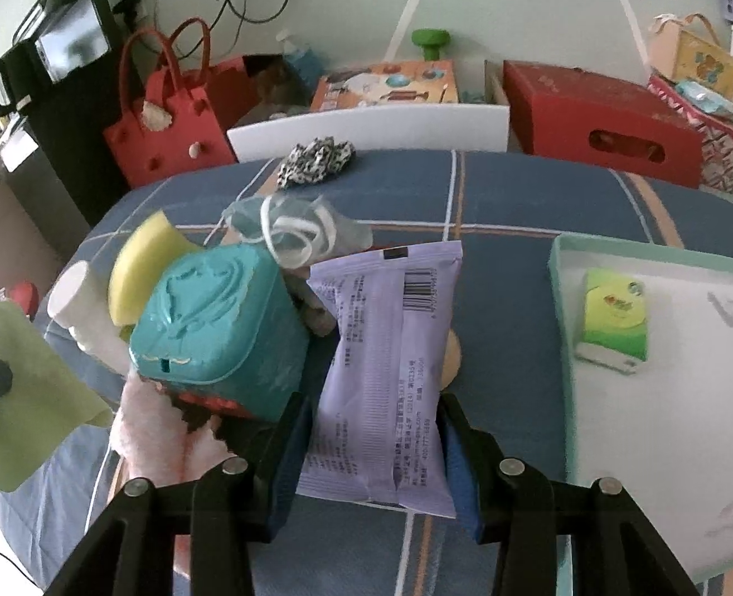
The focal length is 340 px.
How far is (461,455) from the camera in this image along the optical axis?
0.085m

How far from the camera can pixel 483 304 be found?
0.226 metres

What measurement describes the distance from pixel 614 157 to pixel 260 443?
55.6cm

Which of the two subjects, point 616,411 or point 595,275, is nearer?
point 616,411

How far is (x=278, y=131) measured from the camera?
1.456 feet

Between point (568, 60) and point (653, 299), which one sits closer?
point (653, 299)

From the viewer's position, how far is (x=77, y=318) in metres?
0.174

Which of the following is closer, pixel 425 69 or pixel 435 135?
pixel 435 135

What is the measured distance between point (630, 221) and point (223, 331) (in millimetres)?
350

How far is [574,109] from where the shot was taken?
0.368 metres

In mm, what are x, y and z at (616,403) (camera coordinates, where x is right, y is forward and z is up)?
(152, 160, -62)

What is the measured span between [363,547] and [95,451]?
230mm

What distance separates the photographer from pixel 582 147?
39.0cm

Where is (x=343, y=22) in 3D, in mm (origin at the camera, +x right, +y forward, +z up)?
(-48, 534, 566)

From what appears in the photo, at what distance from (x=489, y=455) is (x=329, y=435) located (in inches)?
2.04

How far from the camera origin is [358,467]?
0.103 m

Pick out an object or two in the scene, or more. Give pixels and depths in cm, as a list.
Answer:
- blue checked bed (519, 196): 29.5 cm
- lilac plastic wipes packet (385, 364): 10.6 cm
- teal-rimmed white tray (558, 274): 19.5 cm

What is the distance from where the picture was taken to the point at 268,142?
18.08 inches
